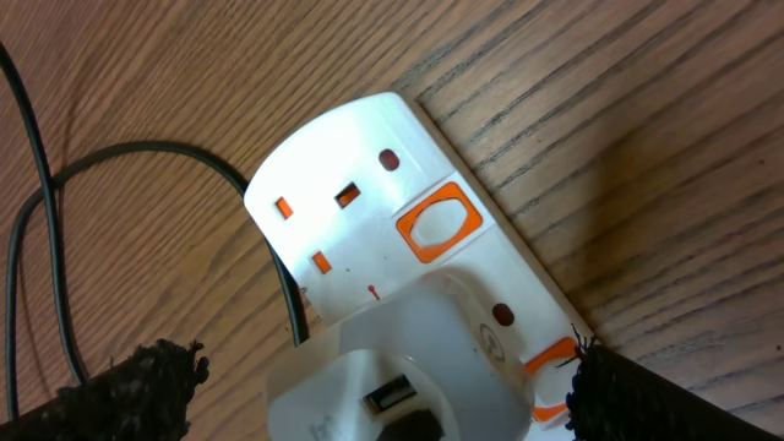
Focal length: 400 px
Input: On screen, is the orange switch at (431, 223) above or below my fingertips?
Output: Above
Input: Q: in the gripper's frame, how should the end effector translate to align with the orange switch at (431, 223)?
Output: 0.5 inches right, 0.9 inches up
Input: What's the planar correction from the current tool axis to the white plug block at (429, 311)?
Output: 0.4 inches right, 0.6 inches up
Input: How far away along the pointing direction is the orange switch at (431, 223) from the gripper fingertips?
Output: Around 1.2 inches
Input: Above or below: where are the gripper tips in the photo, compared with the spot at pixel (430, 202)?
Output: Below
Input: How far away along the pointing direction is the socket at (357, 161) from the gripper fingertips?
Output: Around 1.7 inches
